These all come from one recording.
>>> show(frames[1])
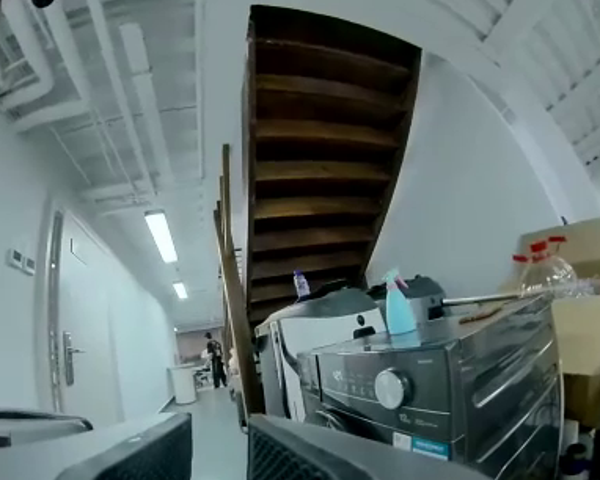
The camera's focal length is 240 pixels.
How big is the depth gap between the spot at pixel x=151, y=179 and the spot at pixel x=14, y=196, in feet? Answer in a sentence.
How much farther the spot at pixel x=151, y=179 is than the spot at pixel x=14, y=196 from the camera: 3.3 ft.

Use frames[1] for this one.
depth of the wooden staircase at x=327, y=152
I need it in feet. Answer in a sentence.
Measured from the camera, the wooden staircase at x=327, y=152 is 6.0 ft away.

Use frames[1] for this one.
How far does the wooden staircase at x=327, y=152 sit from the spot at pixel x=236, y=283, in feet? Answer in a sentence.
The distance of the spot at pixel x=236, y=283 from the wooden staircase at x=327, y=152 is about 4.4 ft.

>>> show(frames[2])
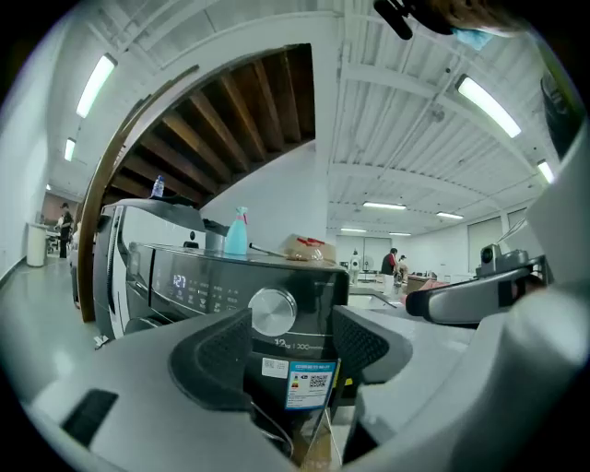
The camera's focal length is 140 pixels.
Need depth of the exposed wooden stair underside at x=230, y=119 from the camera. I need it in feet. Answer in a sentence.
The depth at the exposed wooden stair underside at x=230, y=119 is 3.5 ft.

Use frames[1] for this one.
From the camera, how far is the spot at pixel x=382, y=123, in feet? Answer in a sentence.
The camera sees the spot at pixel x=382, y=123 at a depth of 6.3 ft.

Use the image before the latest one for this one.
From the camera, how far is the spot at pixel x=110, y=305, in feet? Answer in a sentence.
The estimated depth of the spot at pixel x=110, y=305 from the camera is 5.6 ft.

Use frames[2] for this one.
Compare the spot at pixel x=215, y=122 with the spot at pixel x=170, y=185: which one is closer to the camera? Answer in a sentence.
Weighing the spot at pixel x=215, y=122 against the spot at pixel x=170, y=185 for camera distance, the nearer is the spot at pixel x=215, y=122.

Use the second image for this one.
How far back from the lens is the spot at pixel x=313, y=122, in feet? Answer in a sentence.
Looking through the camera, the spot at pixel x=313, y=122 is about 5.0 ft away.

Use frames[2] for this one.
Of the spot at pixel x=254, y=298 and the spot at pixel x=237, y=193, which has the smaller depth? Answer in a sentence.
Weighing the spot at pixel x=254, y=298 against the spot at pixel x=237, y=193 for camera distance, the nearer is the spot at pixel x=254, y=298.

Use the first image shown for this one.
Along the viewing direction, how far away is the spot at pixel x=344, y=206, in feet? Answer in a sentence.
From where the picture was taken, the spot at pixel x=344, y=206 is about 6.8 ft away.

